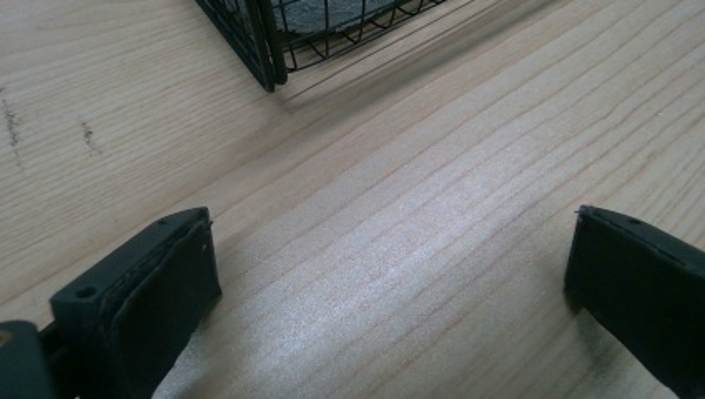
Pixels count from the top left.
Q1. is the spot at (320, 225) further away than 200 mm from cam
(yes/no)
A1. No

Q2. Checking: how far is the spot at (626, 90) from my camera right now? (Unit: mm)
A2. Approximately 129 mm.

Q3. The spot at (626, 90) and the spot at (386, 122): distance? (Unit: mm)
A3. About 88 mm.

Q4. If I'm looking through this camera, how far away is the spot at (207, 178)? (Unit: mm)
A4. Roughly 115 mm.

